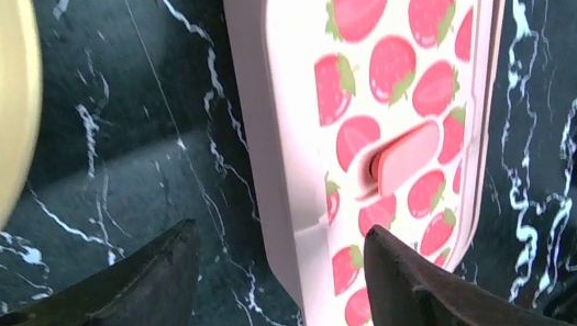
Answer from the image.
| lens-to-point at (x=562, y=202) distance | 37 centimeters. |
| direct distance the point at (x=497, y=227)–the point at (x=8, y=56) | 31 centimeters. |
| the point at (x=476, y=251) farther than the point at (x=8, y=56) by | 20 centimeters. |
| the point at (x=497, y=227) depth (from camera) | 33 centimeters. |
